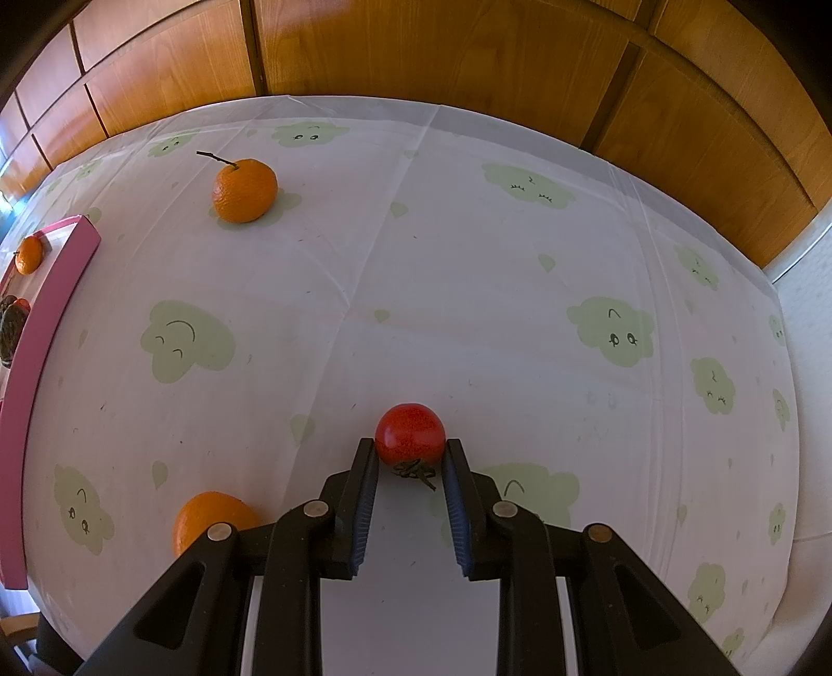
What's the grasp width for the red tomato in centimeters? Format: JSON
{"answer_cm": 2.5}

